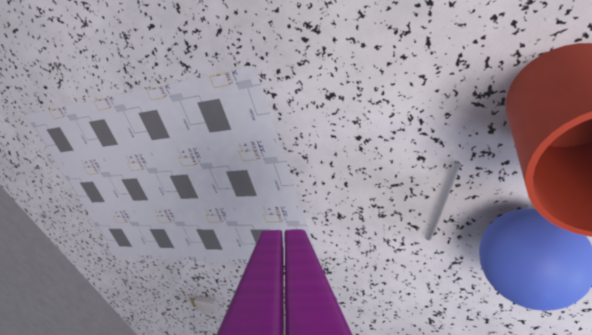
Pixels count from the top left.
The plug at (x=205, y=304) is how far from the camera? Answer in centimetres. Estimated at 47.7 cm.
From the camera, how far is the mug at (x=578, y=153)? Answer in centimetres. Looks like 23.2 cm.
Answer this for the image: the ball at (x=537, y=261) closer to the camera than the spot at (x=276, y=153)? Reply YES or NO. YES.
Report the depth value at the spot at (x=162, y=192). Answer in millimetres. 406 mm from the camera.
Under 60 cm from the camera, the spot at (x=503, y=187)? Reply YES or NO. YES.
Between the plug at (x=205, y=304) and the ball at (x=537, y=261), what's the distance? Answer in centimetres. The distance is about 37.6 cm.
